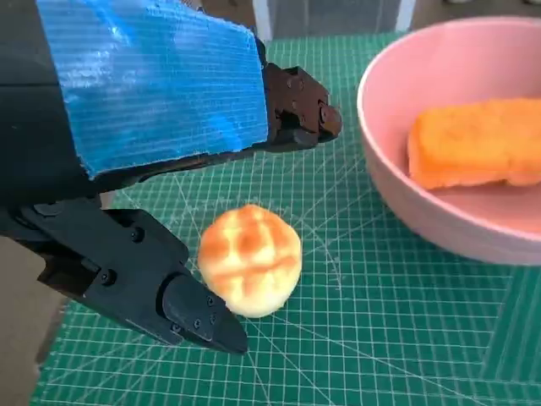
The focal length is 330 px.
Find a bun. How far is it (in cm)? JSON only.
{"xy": [251, 259], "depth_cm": 21.6}
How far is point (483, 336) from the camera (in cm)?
21.5
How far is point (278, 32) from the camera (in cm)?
151.2
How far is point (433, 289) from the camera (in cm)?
23.6
